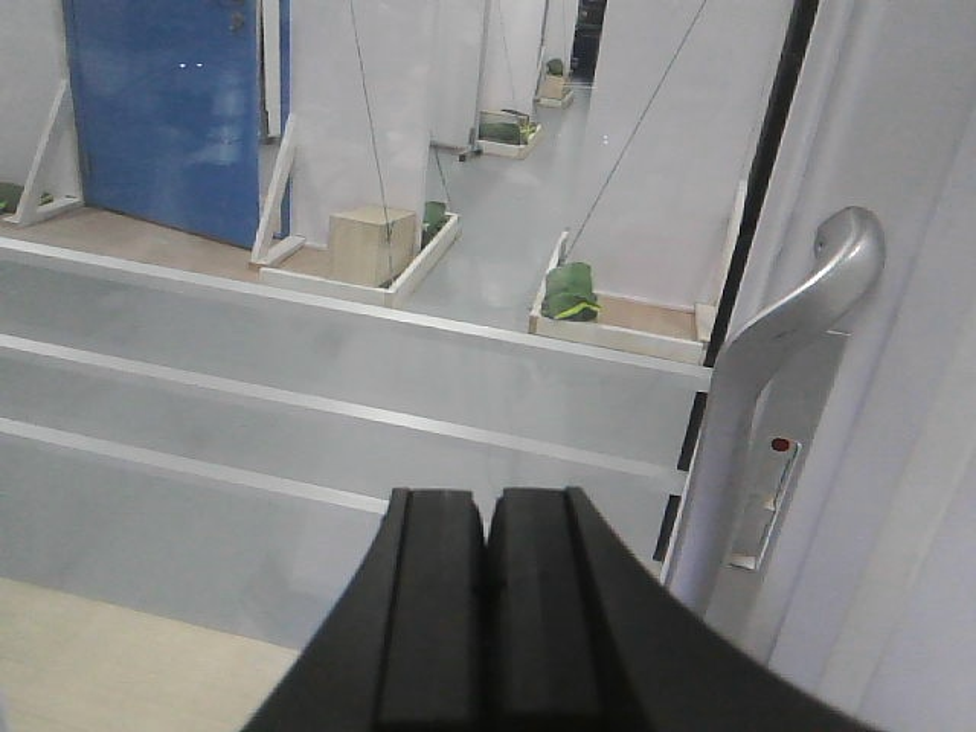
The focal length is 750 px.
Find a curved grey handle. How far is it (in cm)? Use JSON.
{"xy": [848, 244], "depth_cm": 33.3}
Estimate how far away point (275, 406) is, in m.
0.474
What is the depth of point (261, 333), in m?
0.454
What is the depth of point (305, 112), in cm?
39.9
